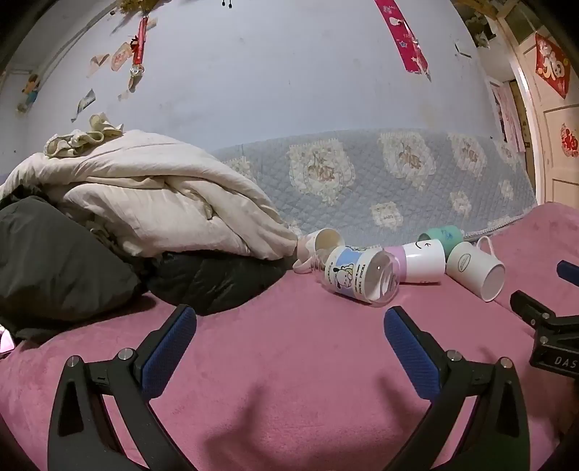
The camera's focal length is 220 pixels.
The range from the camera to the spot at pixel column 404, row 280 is 13.3 inches.
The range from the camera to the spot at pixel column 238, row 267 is 14.7 inches.
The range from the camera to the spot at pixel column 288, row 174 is 24.5 inches.
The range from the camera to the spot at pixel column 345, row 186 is 23.9 inches.
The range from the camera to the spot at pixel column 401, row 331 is 3.5 inches.
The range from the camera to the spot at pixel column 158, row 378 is 2.4 inches.
